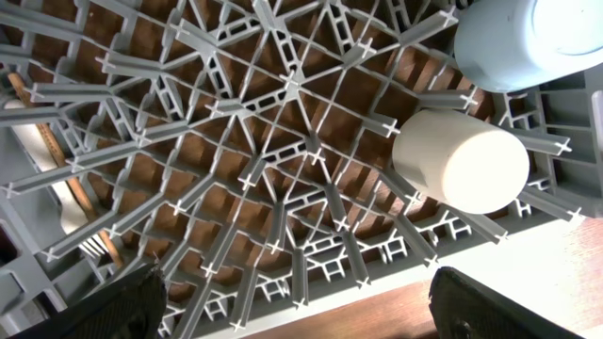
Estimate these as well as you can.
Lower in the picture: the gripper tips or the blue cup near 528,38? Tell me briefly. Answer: The gripper tips are lower in the picture.
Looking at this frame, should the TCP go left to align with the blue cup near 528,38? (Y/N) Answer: N.
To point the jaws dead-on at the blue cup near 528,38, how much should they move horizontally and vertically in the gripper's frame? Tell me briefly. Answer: It's 11.9 centimetres right and 6.8 centimetres up.
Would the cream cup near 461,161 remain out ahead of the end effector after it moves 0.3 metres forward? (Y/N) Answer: N.
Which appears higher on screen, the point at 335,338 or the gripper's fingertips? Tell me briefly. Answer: In the photo, the gripper's fingertips appear higher than the point at 335,338.
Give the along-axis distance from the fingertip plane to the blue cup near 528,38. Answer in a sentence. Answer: For the fingertips to be even with the blue cup near 528,38, the arm must advance 10.1 centimetres.
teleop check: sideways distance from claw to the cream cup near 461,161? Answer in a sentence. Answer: To line the gripper up with the cream cup near 461,161, it needs to move 10.3 centimetres right.
